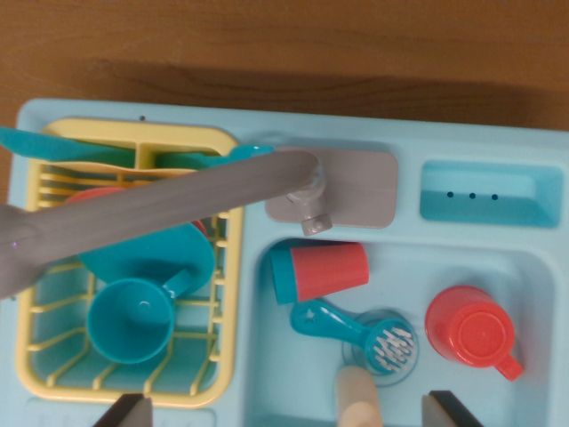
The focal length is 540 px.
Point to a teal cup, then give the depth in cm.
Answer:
(132,318), 41.0 cm

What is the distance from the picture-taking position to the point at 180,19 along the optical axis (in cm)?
46.7

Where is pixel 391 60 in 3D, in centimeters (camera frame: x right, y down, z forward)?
(8.8, -13.5, 46.4)

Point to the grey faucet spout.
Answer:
[313,213]

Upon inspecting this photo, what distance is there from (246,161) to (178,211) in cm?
3.5

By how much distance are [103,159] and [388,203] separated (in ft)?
0.625

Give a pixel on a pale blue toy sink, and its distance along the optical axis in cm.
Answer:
(533,267), 37.8 cm

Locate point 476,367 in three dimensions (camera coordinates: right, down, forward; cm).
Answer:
(13.0, 10.3, 37.8)

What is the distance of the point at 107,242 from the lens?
184mm

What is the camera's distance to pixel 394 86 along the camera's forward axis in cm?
46.4

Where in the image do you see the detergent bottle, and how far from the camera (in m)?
[319,272], 0.384 m

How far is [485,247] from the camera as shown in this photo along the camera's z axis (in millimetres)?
358

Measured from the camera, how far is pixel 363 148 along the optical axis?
0.359 m

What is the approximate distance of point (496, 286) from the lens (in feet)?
1.370

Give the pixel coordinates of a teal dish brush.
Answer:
(356, 331)

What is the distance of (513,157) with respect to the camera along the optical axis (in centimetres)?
35.9

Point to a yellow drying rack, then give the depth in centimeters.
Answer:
(133, 133), 35.9 centimeters

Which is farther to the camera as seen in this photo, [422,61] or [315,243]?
[422,61]

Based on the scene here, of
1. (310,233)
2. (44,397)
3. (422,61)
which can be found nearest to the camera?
(310,233)

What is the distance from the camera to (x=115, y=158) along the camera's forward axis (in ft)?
1.199

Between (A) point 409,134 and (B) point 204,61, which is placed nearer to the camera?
(A) point 409,134

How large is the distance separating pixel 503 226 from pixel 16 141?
1.017 ft

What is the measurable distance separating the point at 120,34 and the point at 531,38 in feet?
1.145
